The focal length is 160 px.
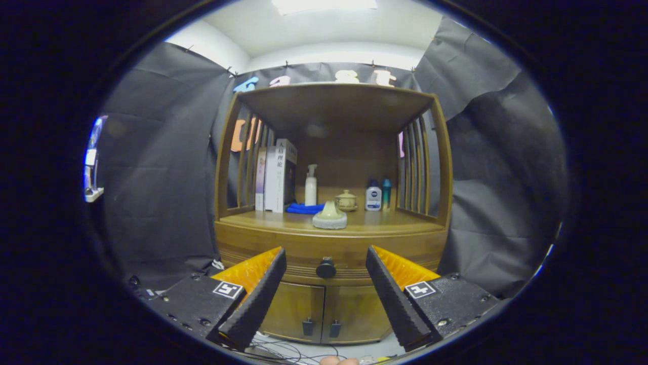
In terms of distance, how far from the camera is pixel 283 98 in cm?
38.1

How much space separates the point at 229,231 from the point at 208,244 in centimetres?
106.8

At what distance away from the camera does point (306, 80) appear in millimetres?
1020

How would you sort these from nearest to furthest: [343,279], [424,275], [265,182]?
[424,275]
[343,279]
[265,182]

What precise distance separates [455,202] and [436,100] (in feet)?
2.415

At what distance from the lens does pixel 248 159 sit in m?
0.470

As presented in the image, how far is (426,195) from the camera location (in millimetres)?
397

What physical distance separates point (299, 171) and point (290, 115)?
26.7cm

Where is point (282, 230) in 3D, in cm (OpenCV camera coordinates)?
(-9.4, 10.6, 31.1)

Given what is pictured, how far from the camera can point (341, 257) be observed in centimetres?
29.2

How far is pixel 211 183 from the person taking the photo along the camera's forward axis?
992 mm

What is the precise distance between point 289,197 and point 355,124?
0.397 meters

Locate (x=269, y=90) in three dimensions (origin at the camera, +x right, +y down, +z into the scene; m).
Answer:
(-0.154, -0.285, 0.335)

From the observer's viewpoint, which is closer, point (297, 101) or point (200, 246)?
point (297, 101)

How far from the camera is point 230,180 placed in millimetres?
1008

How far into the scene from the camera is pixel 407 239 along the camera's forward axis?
28.7cm

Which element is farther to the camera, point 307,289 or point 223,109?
point 223,109

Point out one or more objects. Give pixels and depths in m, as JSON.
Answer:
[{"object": "small lidded ceramic jar", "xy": [346, 201], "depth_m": 0.580}, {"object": "countertop", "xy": [364, 223], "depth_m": 0.391}, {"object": "white pump bottle", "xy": [311, 185], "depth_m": 0.617}, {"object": "slim teal bottle", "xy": [386, 194], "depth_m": 0.630}, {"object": "blue cloth", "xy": [305, 208], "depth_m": 0.516}, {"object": "wooden cabinet", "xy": [331, 243], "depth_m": 0.296}]
